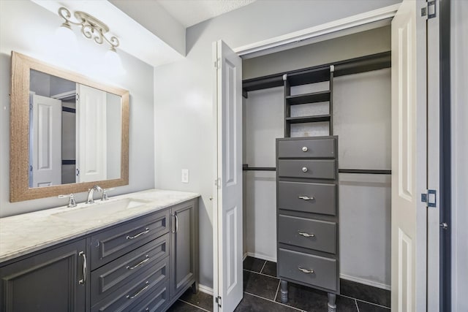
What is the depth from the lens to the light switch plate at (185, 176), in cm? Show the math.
Opposite edges: (185, 169), (185, 183)
Physical size across the line of sight ≈ 14.0 cm
Size in the image = 183 - 169 = 14 px
Focal length ≈ 190 px
Distance = focal length * physical size / size in the image = 190 * 14.0 / 14 = 190.0 cm
